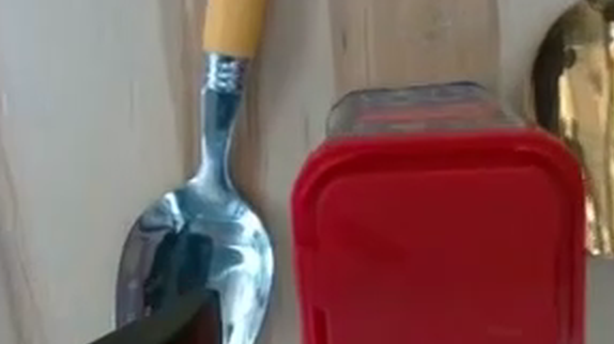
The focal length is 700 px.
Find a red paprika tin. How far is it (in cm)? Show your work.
Pixel: (441, 195)
Endpoints: (300, 293), (582, 293)
Apparent span = 582 - 300 = 282 px
Actual span: about 4.6 cm
Distance = focal length * actual span / apparent span = 700 * 4.6 / 282 = 11.4 cm
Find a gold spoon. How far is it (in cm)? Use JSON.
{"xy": [606, 80], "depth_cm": 16.3}
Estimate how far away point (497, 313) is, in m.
0.112
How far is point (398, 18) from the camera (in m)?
0.179
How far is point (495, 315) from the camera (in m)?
0.112
